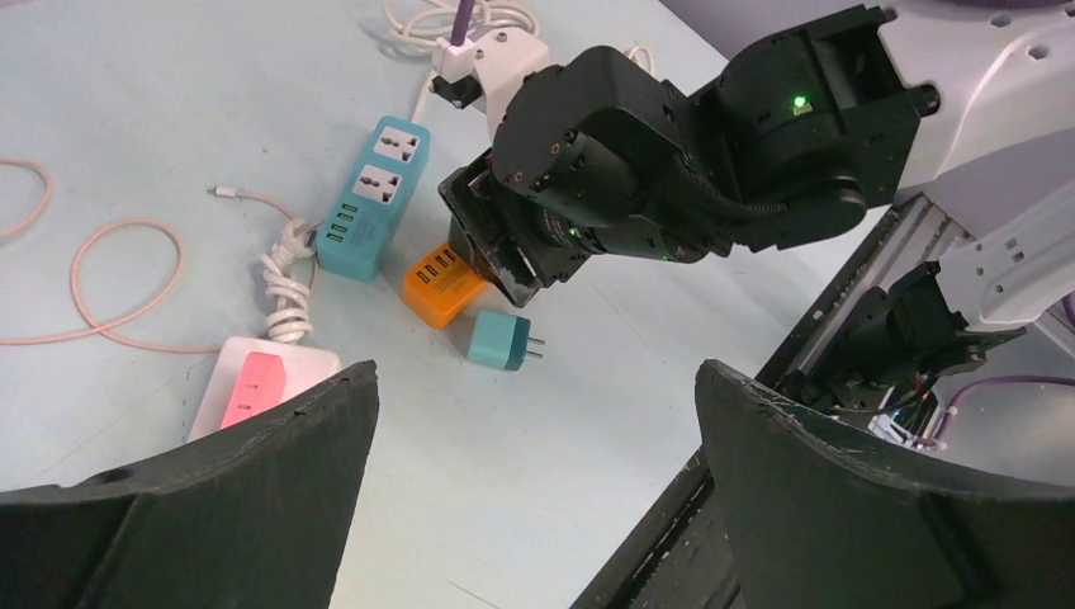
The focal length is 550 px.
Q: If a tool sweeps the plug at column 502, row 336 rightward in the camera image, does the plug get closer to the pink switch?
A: no
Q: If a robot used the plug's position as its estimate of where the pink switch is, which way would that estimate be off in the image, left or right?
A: right
